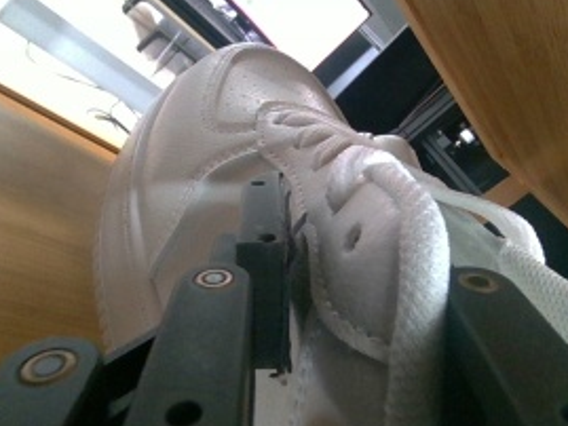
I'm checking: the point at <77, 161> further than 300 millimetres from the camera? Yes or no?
no
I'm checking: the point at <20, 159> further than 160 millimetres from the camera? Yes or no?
yes
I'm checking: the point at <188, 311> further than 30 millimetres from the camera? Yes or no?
yes
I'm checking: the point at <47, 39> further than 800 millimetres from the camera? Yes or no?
yes
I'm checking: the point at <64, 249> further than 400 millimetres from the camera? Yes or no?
no
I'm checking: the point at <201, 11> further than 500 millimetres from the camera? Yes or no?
yes
